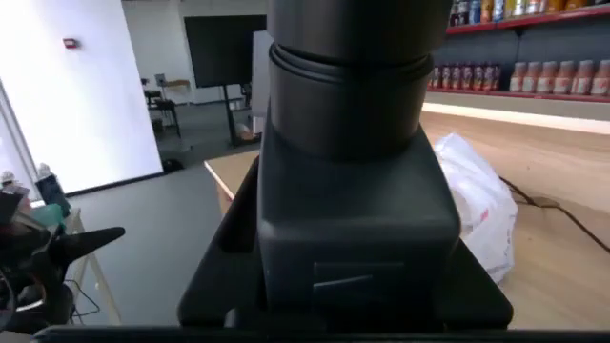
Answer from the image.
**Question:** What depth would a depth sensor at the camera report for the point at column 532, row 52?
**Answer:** ~1.84m.

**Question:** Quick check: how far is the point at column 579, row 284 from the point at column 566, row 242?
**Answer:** ~0.10m.

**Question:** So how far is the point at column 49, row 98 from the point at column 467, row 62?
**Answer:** ~3.52m.

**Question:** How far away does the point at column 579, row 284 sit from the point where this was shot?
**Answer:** ~0.37m.

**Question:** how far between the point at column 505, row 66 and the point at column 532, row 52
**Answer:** ~0.16m.

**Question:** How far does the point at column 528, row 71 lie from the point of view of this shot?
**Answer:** ~1.72m.

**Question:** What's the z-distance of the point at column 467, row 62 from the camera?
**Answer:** ~2.19m.

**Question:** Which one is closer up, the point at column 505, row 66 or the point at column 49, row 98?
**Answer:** The point at column 505, row 66.

